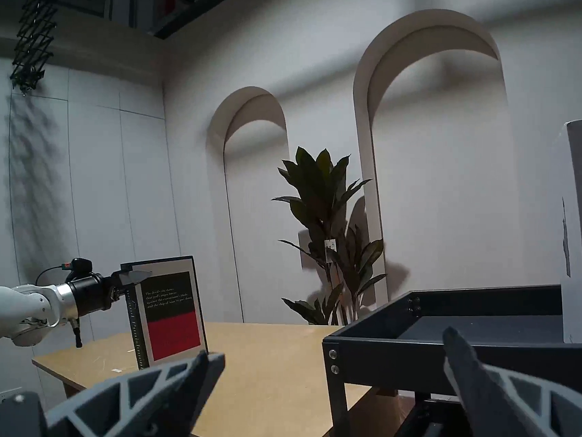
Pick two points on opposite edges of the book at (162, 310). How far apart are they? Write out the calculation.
Real size ~ 16.8 cm
Opposite edges: (128, 316), (199, 305)
Apparent size = sqrt((199 - 128)**2 + (316 - 305)**2) = 72 px
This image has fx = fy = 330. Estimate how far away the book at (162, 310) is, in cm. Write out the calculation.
Distance = focal length * real size / apparent size = 330 * 16.8 / 72 = 77.0 cm
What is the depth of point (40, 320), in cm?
52.9
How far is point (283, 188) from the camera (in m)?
2.38
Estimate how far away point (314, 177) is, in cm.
168.9
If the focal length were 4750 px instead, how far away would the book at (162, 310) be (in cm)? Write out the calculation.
Distance = focal length * real size / apparent size = 4750 * 16.8 / 72 = 1108.3 cm
